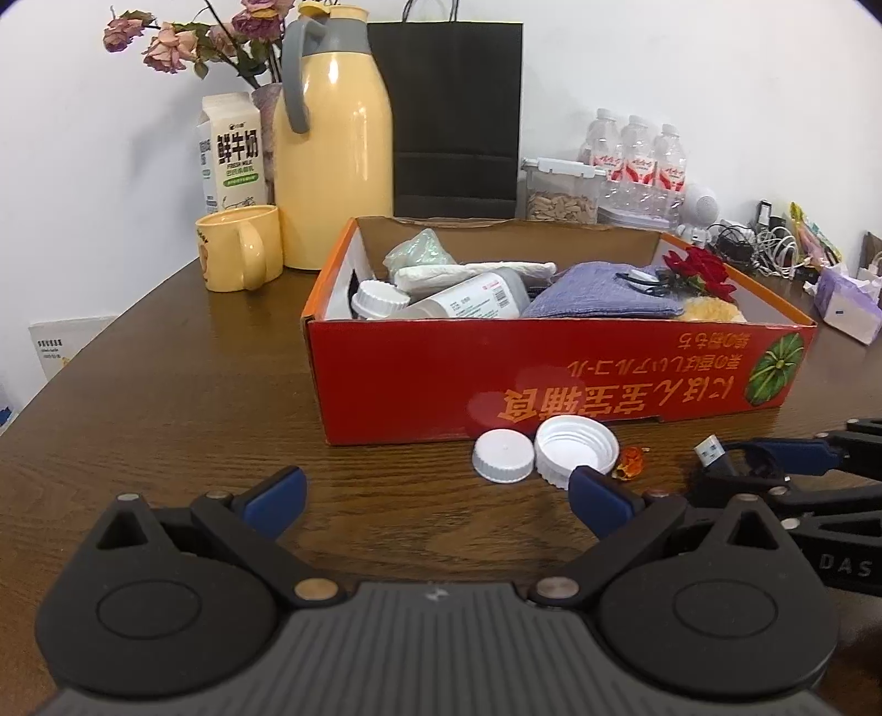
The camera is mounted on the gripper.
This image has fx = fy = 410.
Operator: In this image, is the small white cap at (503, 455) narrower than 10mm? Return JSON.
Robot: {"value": false}
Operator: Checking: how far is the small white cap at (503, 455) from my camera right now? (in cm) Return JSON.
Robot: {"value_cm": 18.9}
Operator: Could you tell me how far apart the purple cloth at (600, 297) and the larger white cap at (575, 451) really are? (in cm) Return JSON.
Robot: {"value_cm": 10.9}
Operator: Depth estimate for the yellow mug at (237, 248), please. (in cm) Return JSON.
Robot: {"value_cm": 36.6}
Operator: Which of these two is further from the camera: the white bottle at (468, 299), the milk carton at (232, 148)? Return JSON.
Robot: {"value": "milk carton"}
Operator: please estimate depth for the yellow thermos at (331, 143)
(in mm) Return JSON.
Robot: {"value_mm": 369}
